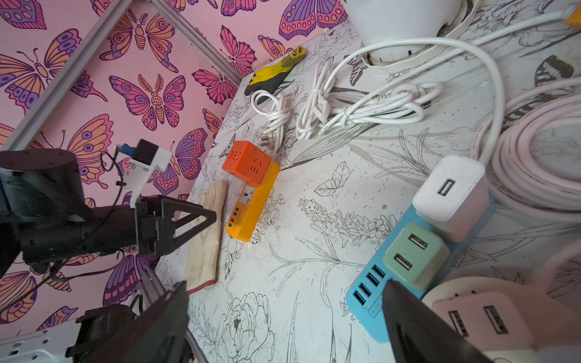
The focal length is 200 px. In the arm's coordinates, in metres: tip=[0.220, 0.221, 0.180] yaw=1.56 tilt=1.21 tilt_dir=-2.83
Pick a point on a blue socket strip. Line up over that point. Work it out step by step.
Blue socket strip: pixel (369, 302)
Where the gripper would land: (397, 318)
Offset right in the image ≈ -0.014 m
Offset up in the image ≈ 0.011 m
Image right, in the arm's axes = (cos(yaw), sin(yaw)) = (cos(1.56), sin(1.56)) = (0.011, 1.000)
Image up, in the arm's axes = (-sin(yaw), cos(yaw)) = (-1.000, 0.011)
Move = offset right × image right + offset up × image up = -0.014 × (0.011, 1.000) + 0.011 × (-1.000, 0.011) = (-0.011, -0.014) m
New position = tip + move = (0.220, 0.221) + (-0.011, -0.014) = (0.209, 0.207) m
Distance to move = √((-0.011)² + (-0.014)²) = 0.018 m
Lined up before the move (within 0.02 m)? 0.018 < 0.02, so yes
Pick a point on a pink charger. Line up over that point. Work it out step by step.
Pink charger: pixel (481, 317)
Where the gripper would land: (397, 318)
Offset right in the image ≈ 0.066 m
Offset up in the image ≈ -0.005 m
Image right, in the arm's axes = (cos(yaw), sin(yaw)) = (cos(1.56), sin(1.56)) = (0.011, 1.000)
Image up, in the arm's axes = (-sin(yaw), cos(yaw)) = (-1.000, 0.011)
Move = offset right × image right + offset up × image up = 0.066 × (0.011, 1.000) + (-0.005) × (-1.000, 0.011) = (0.006, 0.066) m
New position = tip + move = (0.220, 0.221) + (0.006, 0.066) = (0.226, 0.287) m
Distance to move = √(0.006² + 0.066²) = 0.066 m
Lined up before the move (within 0.02 m)? 0.066 ≥ 0.02, so no
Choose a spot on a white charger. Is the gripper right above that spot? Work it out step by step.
White charger: pixel (449, 188)
Where the gripper would land: (397, 318)
Offset right in the image ≈ 0.079 m
Offset up in the image ≈ 0.064 m
Image right, in the arm's axes = (cos(yaw), sin(yaw)) = (cos(1.56), sin(1.56)) = (0.011, 1.000)
Image up, in the arm's axes = (-sin(yaw), cos(yaw)) = (-1.000, 0.011)
Move = offset right × image right + offset up × image up = 0.079 × (0.011, 1.000) + 0.064 × (-1.000, 0.011) = (-0.063, 0.080) m
New position = tip + move = (0.220, 0.221) + (-0.063, 0.080) = (0.157, 0.301) m
Distance to move = √((-0.063)² + 0.080²) = 0.102 m
Lined up (within 0.02 m)? 0.102 ≥ 0.02, so no
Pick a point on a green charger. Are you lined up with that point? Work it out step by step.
Green charger: pixel (415, 254)
Where the gripper would land: (397, 318)
Offset right in the image ≈ 0.044 m
Offset up in the image ≈ 0.031 m
Image right, in the arm's axes = (cos(yaw), sin(yaw)) = (cos(1.56), sin(1.56)) = (0.011, 1.000)
Image up, in the arm's axes = (-sin(yaw), cos(yaw)) = (-1.000, 0.011)
Move = offset right × image right + offset up × image up = 0.044 × (0.011, 1.000) + 0.031 × (-1.000, 0.011) = (-0.031, 0.044) m
New position = tip + move = (0.220, 0.221) + (-0.031, 0.044) = (0.189, 0.265) m
Distance to move = √((-0.031)² + 0.044²) = 0.054 m
Lined up (within 0.02 m)? 0.054 ≥ 0.02, so no
